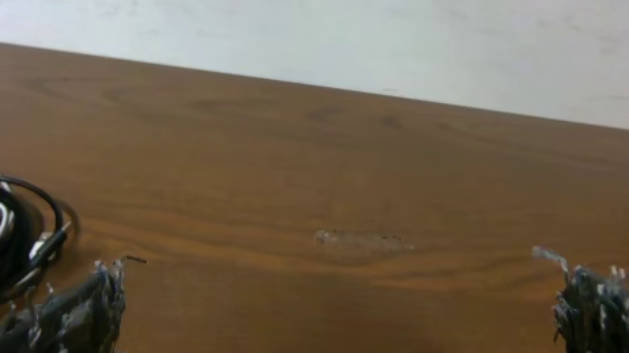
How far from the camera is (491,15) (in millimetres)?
552

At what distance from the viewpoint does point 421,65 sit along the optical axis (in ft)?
1.952

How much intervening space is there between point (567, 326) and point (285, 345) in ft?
0.710

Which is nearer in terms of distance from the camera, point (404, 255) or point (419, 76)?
point (404, 255)

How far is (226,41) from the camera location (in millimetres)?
590

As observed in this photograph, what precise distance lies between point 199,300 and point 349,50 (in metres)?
0.403

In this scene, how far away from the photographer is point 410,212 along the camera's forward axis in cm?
40.5

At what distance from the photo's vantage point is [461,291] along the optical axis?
33.3cm

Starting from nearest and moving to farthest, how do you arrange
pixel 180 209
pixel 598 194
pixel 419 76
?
pixel 180 209, pixel 598 194, pixel 419 76

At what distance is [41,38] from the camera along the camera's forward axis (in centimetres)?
60.1

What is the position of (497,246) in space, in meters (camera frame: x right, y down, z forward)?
(0.160, 0.061, 0.381)

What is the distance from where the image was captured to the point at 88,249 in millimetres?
325

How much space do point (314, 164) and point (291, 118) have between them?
100 mm

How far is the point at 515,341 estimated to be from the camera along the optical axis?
301 millimetres

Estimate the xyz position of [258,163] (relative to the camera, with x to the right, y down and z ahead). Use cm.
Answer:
(-5.5, -1.3, 44.0)

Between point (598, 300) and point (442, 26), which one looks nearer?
point (598, 300)

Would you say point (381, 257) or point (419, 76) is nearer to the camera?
point (381, 257)

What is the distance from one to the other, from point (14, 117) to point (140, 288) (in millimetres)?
278

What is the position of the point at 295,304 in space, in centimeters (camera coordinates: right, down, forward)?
(-1.3, 8.7, 30.6)

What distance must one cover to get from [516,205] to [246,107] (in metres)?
0.321

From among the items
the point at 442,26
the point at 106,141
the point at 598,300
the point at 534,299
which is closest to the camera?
the point at 598,300

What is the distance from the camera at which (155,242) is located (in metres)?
0.337

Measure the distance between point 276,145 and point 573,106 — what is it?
44.3 cm
